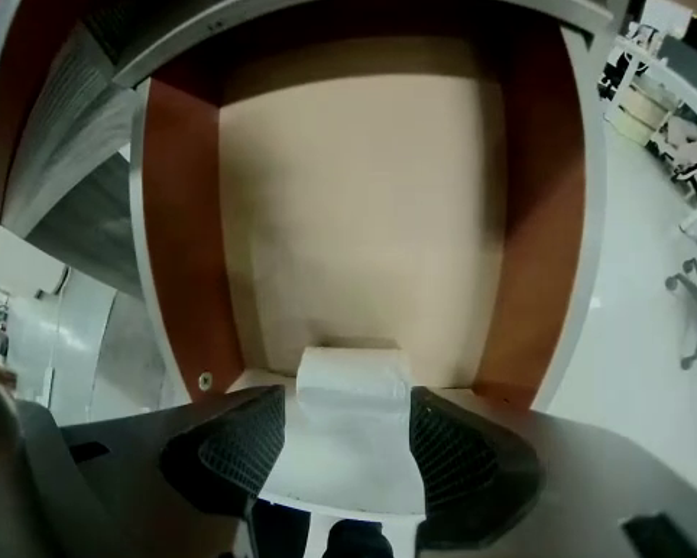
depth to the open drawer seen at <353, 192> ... 4.3 in.
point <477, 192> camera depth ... 3.9 in.
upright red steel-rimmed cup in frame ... Nope.
